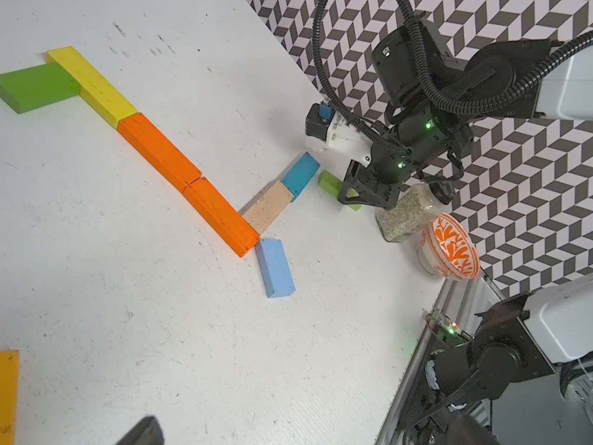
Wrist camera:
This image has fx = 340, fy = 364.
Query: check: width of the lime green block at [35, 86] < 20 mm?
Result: No
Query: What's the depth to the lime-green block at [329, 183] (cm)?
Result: ~52.0 cm
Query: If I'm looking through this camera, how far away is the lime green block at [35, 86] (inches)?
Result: ~12.2 in
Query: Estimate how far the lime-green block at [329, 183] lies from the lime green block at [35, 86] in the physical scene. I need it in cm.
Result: ~36.4 cm
